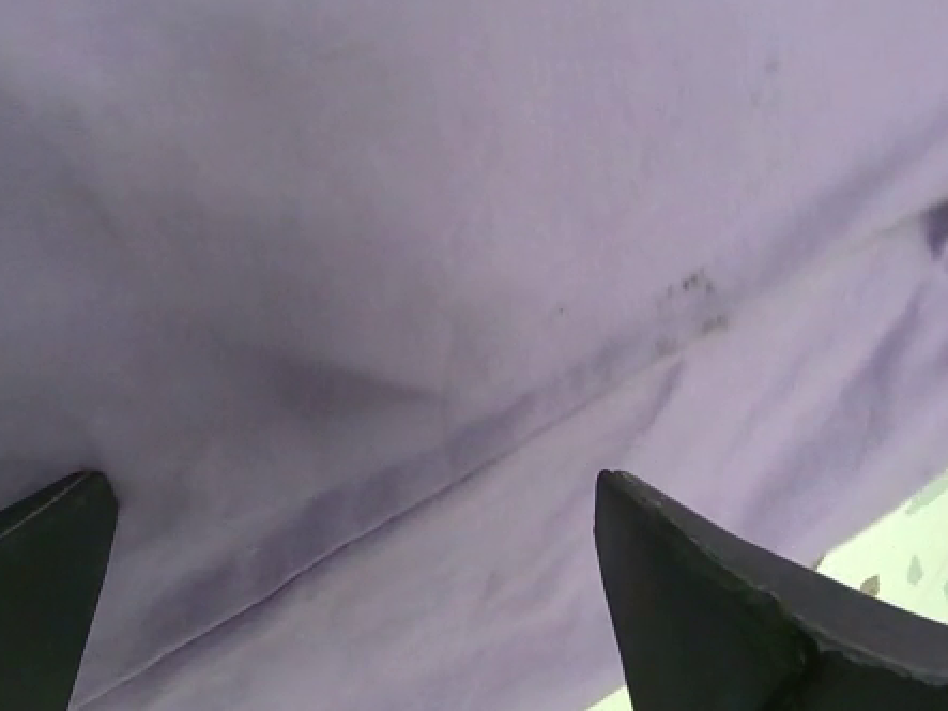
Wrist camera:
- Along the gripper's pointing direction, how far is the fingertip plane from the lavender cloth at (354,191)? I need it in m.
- 0.037 m
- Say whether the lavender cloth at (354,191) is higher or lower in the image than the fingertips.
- higher
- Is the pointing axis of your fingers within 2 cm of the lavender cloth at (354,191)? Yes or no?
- no
